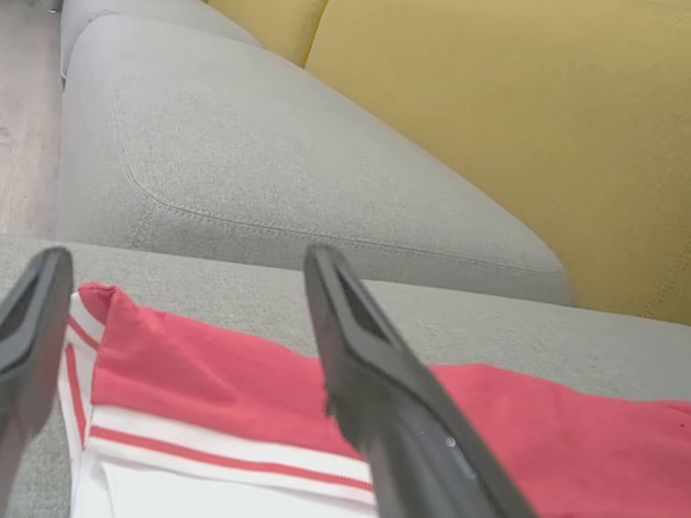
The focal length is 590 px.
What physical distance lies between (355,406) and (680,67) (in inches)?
32.29

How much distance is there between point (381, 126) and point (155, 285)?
0.79 metres

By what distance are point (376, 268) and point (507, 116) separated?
18.16 inches

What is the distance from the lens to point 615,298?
0.80 metres

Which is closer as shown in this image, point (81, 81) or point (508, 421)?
point (508, 421)

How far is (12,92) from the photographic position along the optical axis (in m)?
1.57

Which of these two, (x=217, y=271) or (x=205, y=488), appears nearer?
(x=205, y=488)

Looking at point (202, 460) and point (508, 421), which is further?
point (508, 421)

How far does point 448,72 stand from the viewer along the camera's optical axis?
1.10 meters

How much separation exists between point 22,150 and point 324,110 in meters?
0.77

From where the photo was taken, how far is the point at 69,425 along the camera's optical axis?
0.20 meters

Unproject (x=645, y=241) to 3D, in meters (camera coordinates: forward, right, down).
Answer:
(0.779, 0.333, -0.023)

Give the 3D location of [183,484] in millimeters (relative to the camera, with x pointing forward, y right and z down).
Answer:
(185, -50, 72)

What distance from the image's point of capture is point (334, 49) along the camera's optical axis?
1.47 m

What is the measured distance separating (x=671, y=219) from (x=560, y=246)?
0.13 metres

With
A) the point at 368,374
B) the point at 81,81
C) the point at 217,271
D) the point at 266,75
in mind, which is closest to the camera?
the point at 368,374

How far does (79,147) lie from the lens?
739mm

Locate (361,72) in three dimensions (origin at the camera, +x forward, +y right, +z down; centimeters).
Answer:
(135.5, 3.4, -42.0)

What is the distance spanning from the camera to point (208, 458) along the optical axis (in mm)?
196

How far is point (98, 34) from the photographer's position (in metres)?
1.13

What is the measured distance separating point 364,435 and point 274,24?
1856 millimetres

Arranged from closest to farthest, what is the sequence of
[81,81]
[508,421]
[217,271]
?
[508,421] < [217,271] < [81,81]

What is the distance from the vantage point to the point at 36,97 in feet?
5.24
